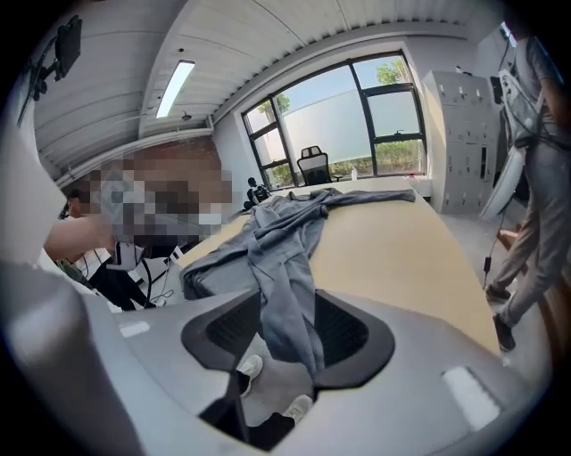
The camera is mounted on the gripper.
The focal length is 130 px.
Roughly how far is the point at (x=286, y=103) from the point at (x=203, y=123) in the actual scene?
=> About 233 cm
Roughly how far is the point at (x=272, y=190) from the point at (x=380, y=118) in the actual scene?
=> About 283 cm
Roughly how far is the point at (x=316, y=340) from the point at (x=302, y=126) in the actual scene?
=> About 302 cm
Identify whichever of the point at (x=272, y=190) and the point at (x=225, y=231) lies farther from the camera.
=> The point at (x=272, y=190)
